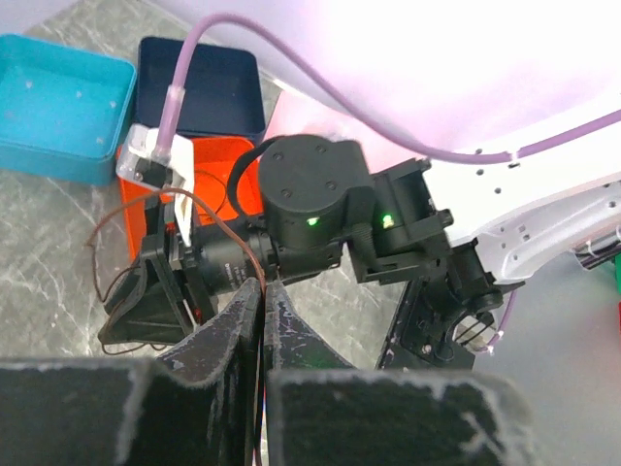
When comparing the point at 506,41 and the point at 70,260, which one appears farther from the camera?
the point at 506,41

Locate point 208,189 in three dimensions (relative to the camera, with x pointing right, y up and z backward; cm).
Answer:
(-14.7, 6.2, -59.3)

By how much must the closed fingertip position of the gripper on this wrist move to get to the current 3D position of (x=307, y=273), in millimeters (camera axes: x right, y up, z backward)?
(13, -13, -177)

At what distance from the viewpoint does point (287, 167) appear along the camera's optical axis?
0.255 meters

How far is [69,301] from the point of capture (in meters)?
0.463

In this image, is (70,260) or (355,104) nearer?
(70,260)

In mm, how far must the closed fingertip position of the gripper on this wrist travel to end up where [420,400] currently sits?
118

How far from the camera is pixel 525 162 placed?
29.9cm

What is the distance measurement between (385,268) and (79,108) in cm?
52.0

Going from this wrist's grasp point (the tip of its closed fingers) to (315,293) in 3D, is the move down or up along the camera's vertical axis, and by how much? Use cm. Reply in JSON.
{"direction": "down", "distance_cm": 6.5}

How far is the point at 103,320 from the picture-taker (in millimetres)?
466

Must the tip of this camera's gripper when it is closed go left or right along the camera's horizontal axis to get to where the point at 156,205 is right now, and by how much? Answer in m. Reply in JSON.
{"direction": "left", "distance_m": 0.100}

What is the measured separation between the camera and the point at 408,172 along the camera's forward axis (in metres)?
0.326

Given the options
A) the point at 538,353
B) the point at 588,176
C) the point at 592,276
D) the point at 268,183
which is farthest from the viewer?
the point at 592,276

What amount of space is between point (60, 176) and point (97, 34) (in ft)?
0.968

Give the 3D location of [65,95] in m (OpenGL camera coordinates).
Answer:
(-0.359, 0.201, -0.588)

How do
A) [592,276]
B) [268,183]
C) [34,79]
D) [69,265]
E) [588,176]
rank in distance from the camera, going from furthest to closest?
[592,276]
[34,79]
[69,265]
[588,176]
[268,183]

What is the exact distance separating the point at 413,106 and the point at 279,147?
55.2 cm

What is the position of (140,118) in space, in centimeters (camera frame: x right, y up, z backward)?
(-25.1, 16.8, -60.1)

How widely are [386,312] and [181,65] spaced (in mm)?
456

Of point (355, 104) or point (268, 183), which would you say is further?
point (355, 104)

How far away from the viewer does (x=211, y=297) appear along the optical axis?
30.5cm

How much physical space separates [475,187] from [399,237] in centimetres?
6.4

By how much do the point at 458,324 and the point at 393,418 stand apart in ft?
2.073

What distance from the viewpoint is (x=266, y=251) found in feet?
0.998

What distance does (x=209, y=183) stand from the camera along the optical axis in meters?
0.599

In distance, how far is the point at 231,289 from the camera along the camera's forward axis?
1.026ft
